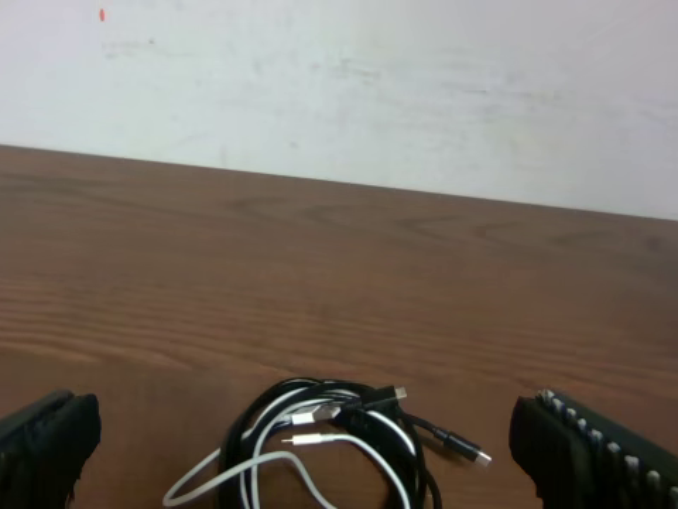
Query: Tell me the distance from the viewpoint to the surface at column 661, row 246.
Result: about 0.617 metres
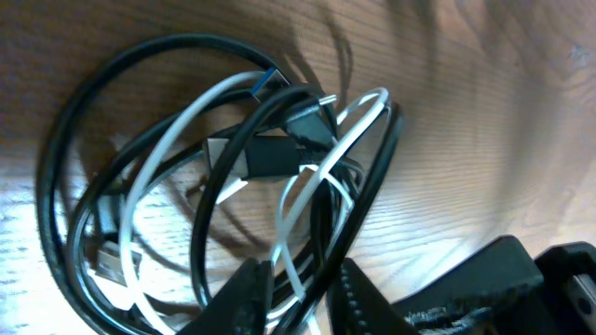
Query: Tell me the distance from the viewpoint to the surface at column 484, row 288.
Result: about 0.115 metres
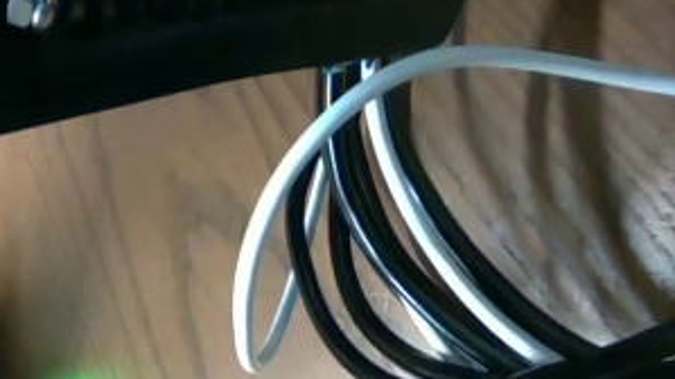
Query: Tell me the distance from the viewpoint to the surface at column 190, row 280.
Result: about 0.219 metres
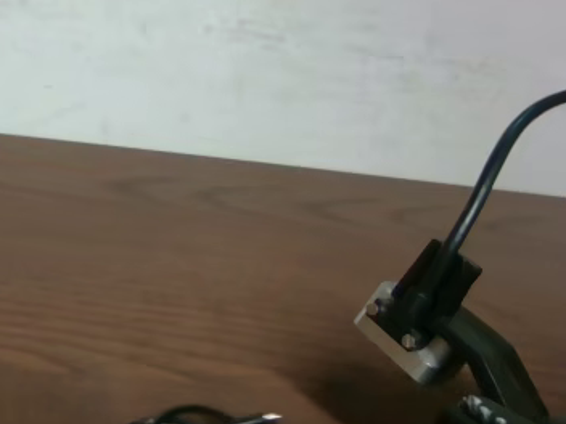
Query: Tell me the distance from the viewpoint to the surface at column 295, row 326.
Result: about 0.377 metres
